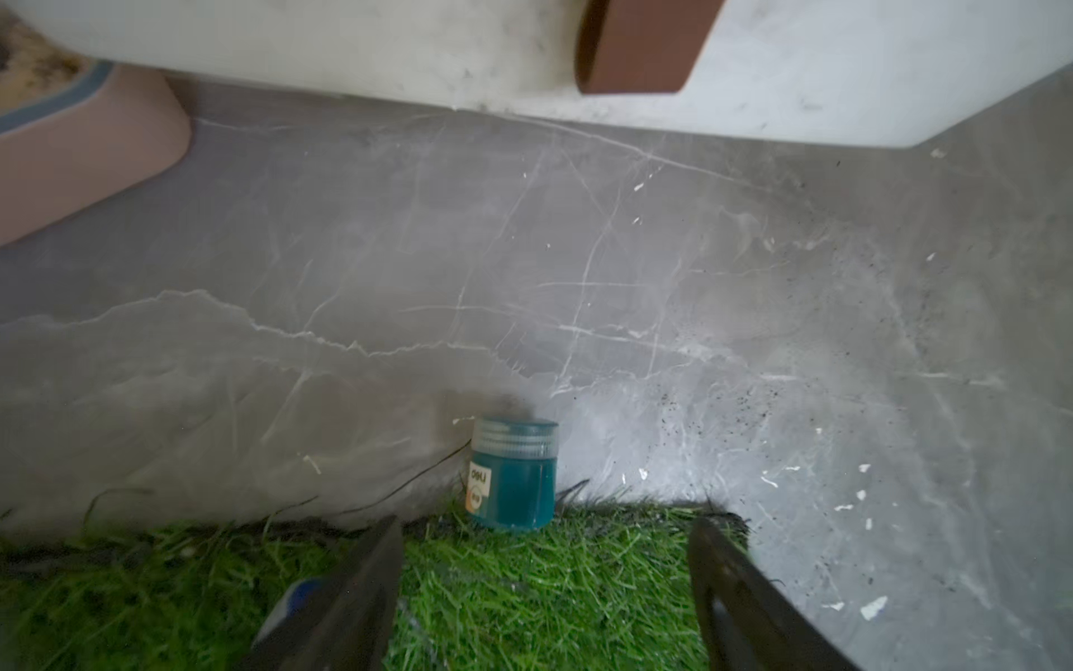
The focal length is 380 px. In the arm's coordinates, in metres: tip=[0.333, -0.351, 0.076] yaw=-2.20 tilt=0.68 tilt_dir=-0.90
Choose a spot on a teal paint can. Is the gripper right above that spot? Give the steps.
Teal paint can: pixel (513, 476)
Going straight down, the gripper lands at: (517, 501)
Offset right in the image ≈ -0.002 m
Offset up in the image ≈ 0.008 m
Image right, in the arm's axes = (cos(yaw), sin(yaw)) = (cos(-2.20), sin(-2.20)) = (-0.589, -0.808)
Image up, in the arm's axes = (-sin(yaw), cos(yaw)) = (0.808, -0.589)
Move = offset right * image right + offset up * image up = -0.002 * (-0.589, -0.808) + 0.008 * (0.808, -0.589) = (0.008, -0.003) m
Goal = tip + move = (0.333, -0.351) + (0.008, -0.003) = (0.341, -0.354) m
Distance to move = sqrt(0.008^2 + (-0.003)^2) = 0.009 m
Lined up (within 0.02 m)? 0.009 < 0.02, so yes
